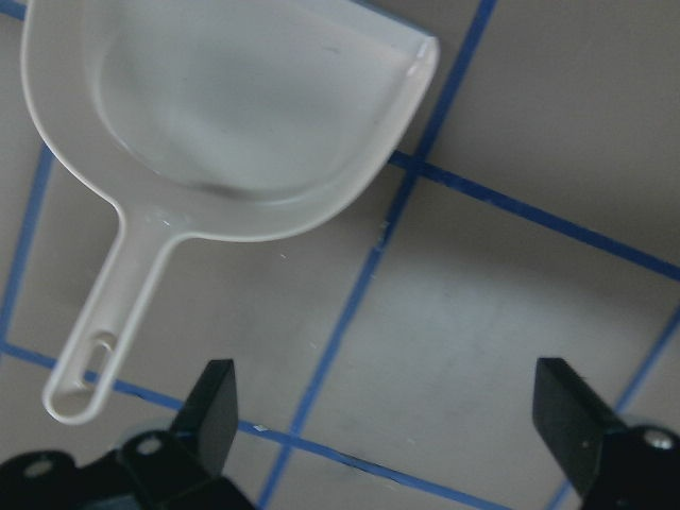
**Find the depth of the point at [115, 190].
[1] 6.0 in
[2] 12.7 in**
2

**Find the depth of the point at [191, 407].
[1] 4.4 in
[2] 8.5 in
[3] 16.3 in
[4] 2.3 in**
1

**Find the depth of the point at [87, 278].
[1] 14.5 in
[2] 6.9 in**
1

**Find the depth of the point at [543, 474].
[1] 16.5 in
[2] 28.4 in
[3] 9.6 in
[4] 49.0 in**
1

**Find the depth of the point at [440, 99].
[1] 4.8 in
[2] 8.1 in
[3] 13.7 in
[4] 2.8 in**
3

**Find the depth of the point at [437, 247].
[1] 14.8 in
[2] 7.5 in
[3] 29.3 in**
1

